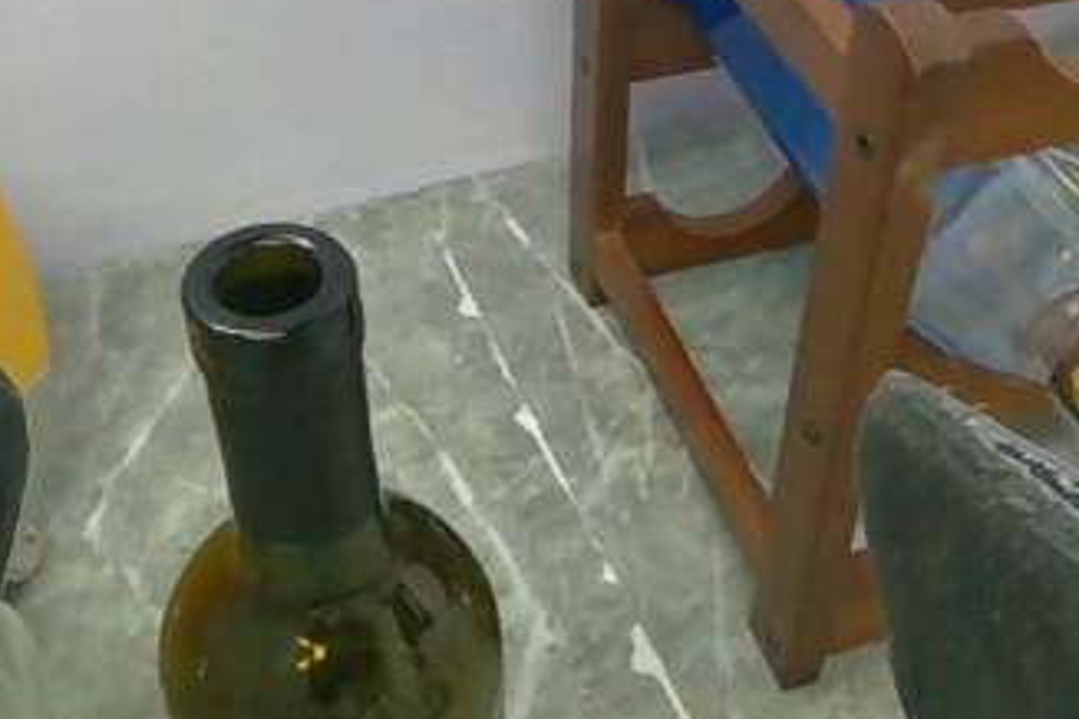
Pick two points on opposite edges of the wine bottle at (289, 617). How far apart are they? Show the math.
Actual size ≈ 6.8 cm
Edges: (164, 625), (493, 606)
Apparent size = sqrt((493 - 164)^2 + (625 - 606)^2) = 330 px
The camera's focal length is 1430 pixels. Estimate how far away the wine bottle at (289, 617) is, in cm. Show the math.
Depth = focal length * actual size / apparent size = 1430 * 6.8 / 330 = 29.5 cm
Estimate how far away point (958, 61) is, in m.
0.332
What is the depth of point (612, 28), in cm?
55.5
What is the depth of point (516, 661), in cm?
51.2
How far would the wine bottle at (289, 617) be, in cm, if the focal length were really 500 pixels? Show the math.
Depth = focal length * actual size / apparent size = 500 * 6.8 / 330 = 10.3 cm
